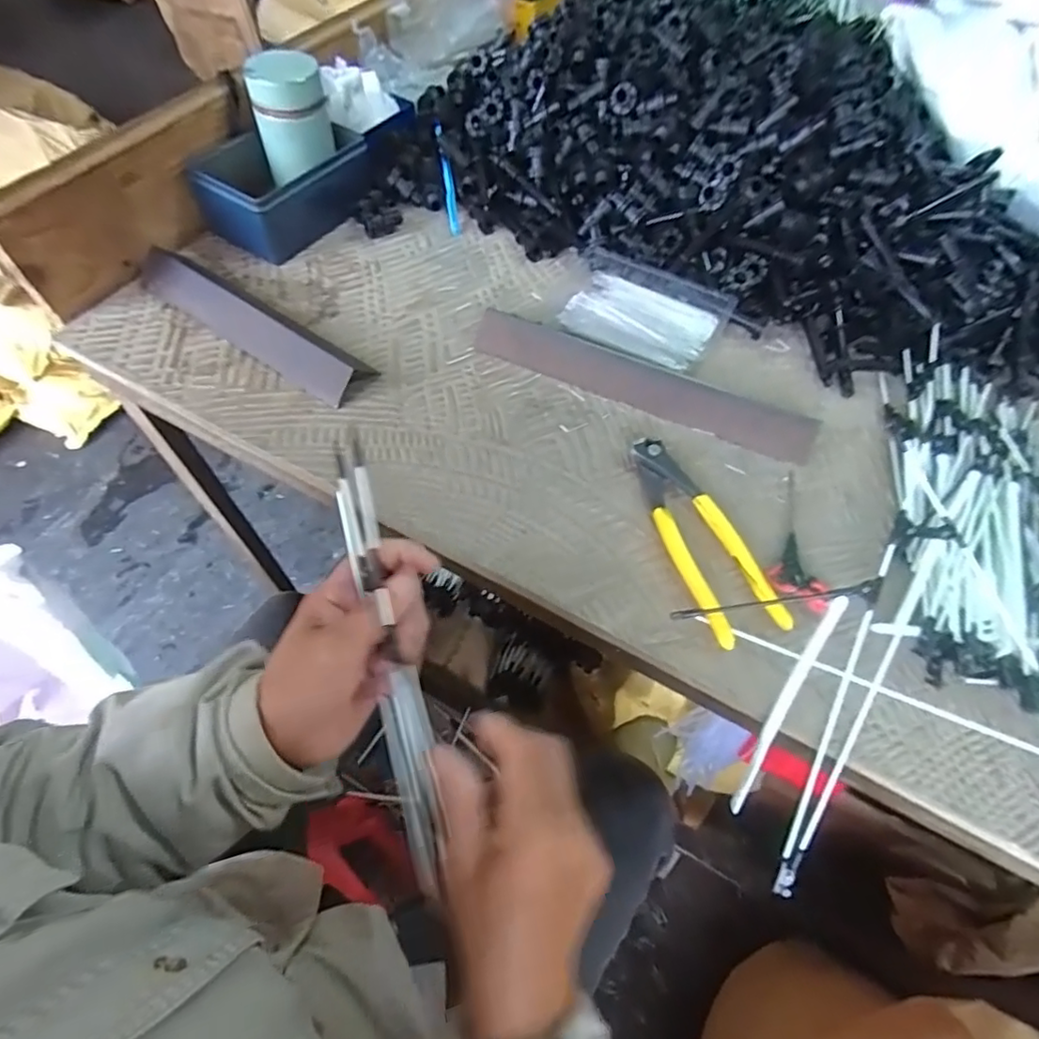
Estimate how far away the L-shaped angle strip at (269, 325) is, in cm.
50.0
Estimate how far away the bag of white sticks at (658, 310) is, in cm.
52.1
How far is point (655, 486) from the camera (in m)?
0.397
